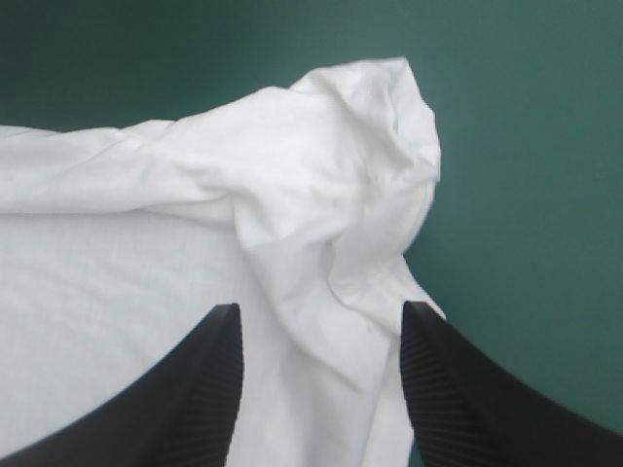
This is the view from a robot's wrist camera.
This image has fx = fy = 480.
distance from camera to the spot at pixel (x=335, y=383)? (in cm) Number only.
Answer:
26.0
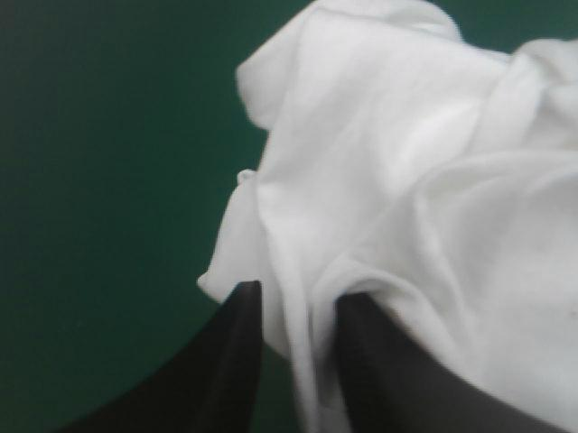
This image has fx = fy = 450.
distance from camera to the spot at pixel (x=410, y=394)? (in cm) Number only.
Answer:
6.8
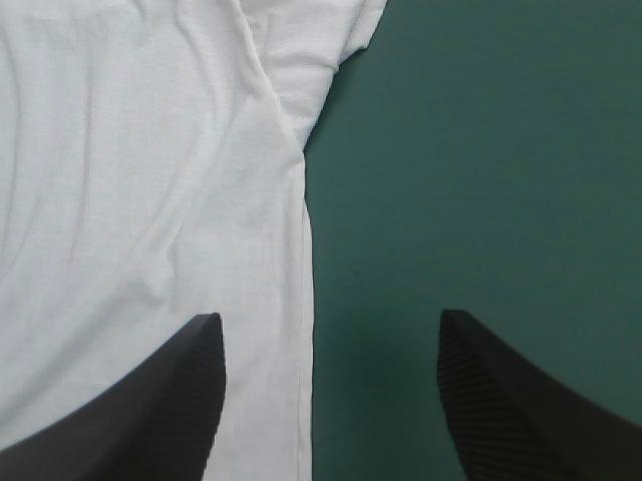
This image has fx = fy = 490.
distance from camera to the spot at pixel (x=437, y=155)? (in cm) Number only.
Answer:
36.6
